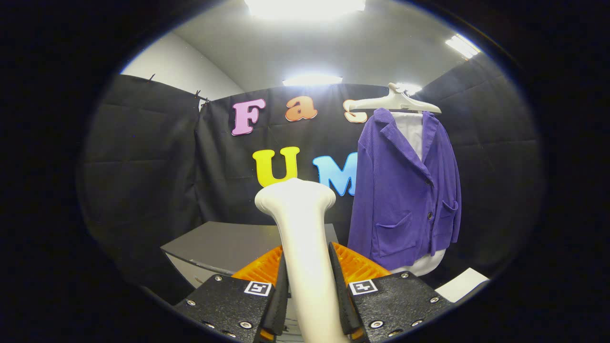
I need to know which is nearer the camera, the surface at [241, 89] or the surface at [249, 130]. Looks like the surface at [249, 130].
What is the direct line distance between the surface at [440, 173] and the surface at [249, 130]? Straight line: 113.7 centimetres.
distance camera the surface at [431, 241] That's 36.6 centimetres.
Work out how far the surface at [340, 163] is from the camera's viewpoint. I'd estimate 104.1 centimetres.
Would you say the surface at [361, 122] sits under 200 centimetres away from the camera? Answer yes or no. yes
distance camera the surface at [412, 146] Its depth is about 42.0 centimetres.
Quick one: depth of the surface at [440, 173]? It's roughly 38.2 centimetres from the lens.
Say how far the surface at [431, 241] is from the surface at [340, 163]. Somewhere around 79.4 centimetres.
